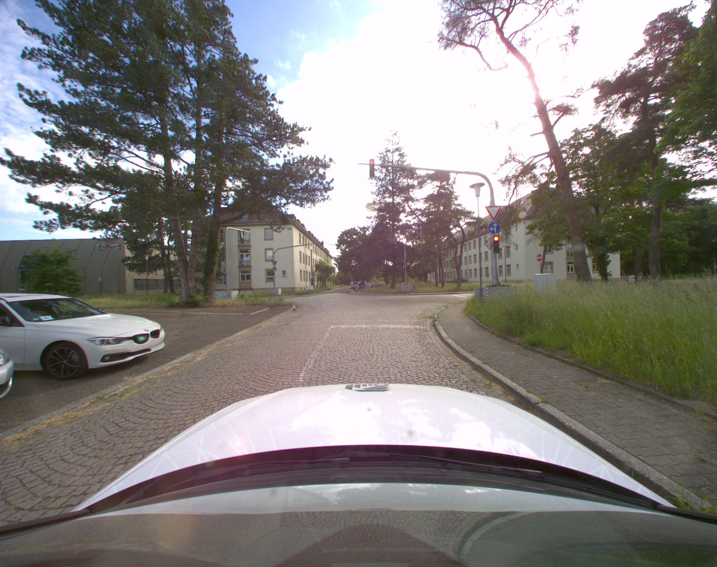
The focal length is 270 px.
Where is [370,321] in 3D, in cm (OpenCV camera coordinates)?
(28, 150, 1029)

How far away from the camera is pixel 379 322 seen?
1013 cm

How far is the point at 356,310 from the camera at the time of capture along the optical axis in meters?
14.6

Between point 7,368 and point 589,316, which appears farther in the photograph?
point 589,316

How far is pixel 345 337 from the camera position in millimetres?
7304

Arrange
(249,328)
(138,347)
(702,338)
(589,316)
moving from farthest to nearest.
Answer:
(249,328), (138,347), (589,316), (702,338)

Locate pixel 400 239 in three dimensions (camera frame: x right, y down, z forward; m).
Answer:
(5.63, -6.33, 40.73)

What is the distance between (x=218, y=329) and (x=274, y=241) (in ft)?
127

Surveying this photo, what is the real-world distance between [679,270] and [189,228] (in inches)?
4195

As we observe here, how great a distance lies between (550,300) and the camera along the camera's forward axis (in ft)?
19.6

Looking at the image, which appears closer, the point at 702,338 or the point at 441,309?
the point at 702,338

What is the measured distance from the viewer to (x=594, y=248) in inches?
840

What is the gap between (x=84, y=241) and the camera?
149 feet

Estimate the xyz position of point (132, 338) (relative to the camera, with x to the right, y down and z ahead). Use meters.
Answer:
(-4.54, 1.10, 5.27)

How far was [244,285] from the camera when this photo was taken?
1790 inches

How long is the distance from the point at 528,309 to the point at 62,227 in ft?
71.3

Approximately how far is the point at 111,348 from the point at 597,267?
97.4 ft

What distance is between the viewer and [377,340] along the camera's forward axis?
23.5ft

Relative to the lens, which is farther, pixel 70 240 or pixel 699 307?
pixel 70 240

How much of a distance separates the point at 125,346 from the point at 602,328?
8.58 m

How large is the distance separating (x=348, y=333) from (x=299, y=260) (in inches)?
1732

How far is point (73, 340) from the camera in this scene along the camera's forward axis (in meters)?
4.87

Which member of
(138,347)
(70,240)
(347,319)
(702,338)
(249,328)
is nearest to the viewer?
(702,338)
